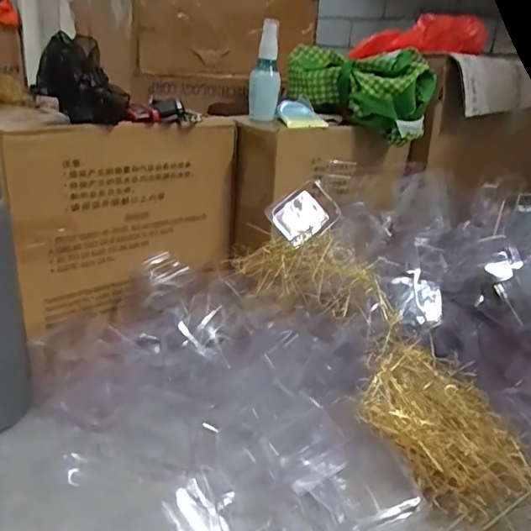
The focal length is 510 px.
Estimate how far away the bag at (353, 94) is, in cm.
71.6
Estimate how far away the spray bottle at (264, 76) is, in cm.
65.6
